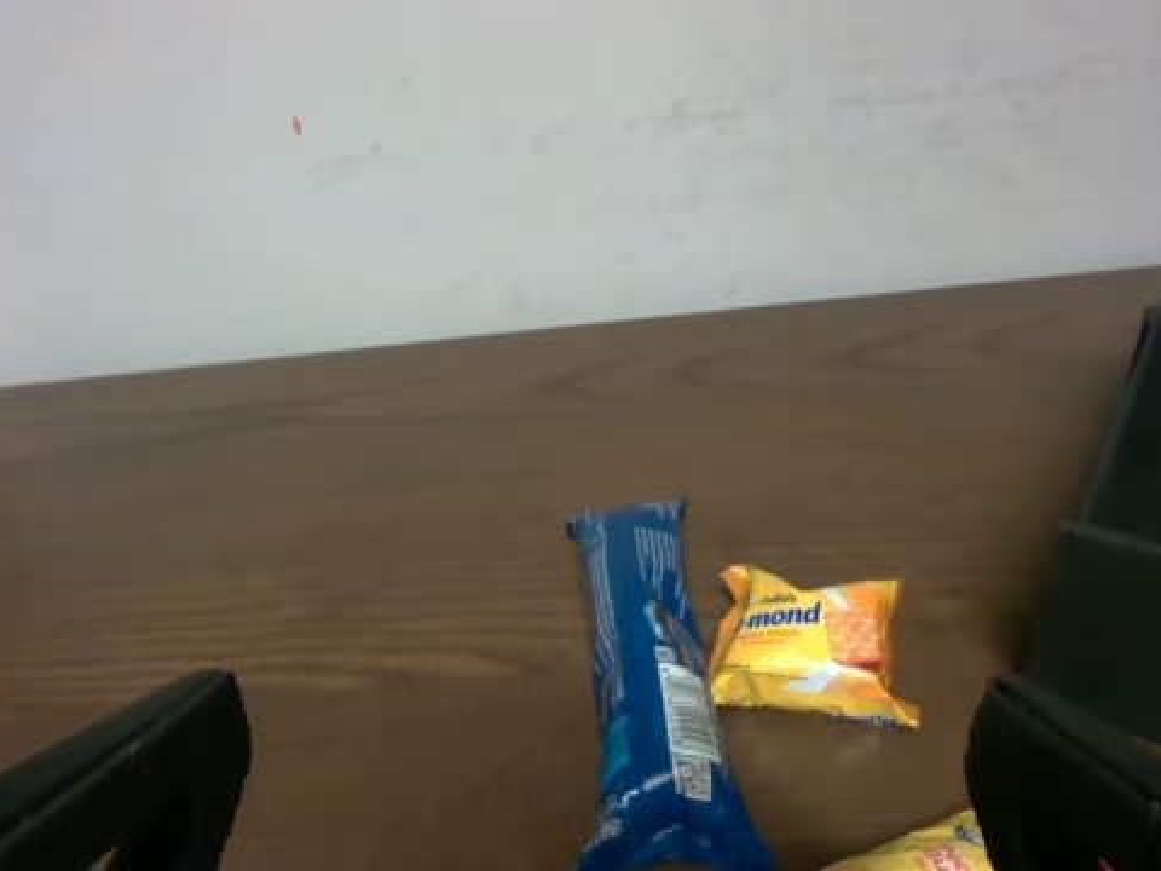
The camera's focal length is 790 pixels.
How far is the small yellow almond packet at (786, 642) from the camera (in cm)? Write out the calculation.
True size ≈ 6.1 cm
Edge pixels: (719, 637), (890, 652)
Size in the image = √((890 − 719)² + (652 − 637)²) = 172 px
Depth = focal length × true size / size in the image = 790 × 6.1 / 172 = 28.0 cm
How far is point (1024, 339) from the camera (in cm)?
51.3
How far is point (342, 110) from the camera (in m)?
0.54
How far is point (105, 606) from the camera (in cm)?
38.1
